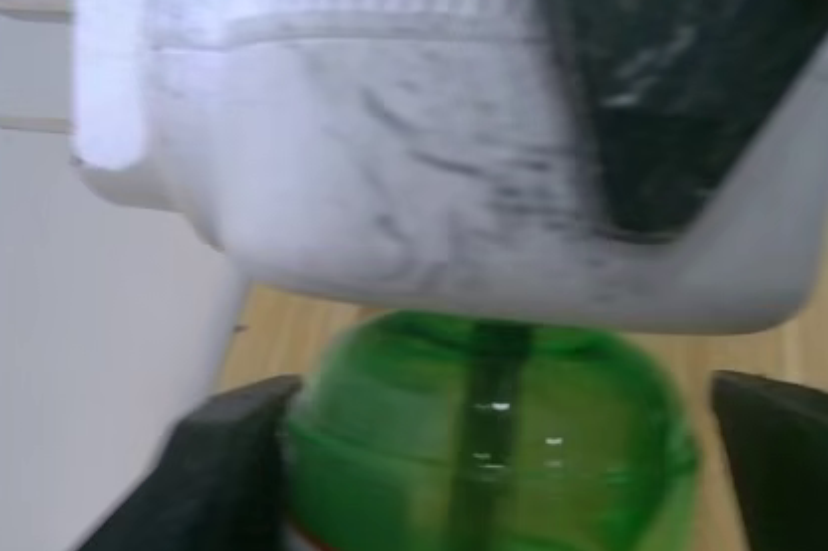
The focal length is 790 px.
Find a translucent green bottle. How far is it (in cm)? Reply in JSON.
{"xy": [494, 474], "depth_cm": 7.4}
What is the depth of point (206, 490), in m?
0.068
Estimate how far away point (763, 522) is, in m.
0.082
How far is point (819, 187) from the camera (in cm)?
6.3
